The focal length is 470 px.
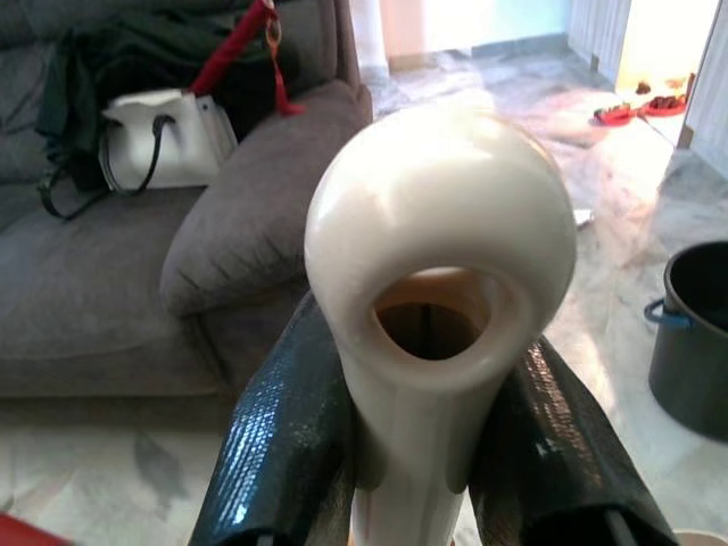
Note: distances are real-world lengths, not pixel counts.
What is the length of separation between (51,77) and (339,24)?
613 mm

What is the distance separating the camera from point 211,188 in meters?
0.767

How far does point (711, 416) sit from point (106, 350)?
41.74 inches

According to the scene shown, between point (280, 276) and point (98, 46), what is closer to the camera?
point (280, 276)

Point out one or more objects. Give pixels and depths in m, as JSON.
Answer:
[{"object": "broom handle", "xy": [438, 284], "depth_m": 0.062}]

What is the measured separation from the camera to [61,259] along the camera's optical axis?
818 millimetres

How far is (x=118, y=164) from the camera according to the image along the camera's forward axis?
94.9cm

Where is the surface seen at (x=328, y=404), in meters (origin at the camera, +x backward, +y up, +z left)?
(-0.063, -0.018, 0.005)

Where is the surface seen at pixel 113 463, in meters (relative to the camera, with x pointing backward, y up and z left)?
(-0.972, -0.406, 0.538)

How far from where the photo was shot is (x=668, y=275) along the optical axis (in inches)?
31.63

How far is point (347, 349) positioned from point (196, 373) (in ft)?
2.618

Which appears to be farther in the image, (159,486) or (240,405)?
(159,486)

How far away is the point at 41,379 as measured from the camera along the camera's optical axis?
0.819m

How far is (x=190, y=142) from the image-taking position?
90.5 cm

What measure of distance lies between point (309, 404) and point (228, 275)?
589 mm

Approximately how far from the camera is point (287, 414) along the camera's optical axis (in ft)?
0.199

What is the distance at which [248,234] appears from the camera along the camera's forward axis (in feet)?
2.003

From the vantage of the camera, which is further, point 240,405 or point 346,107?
point 346,107
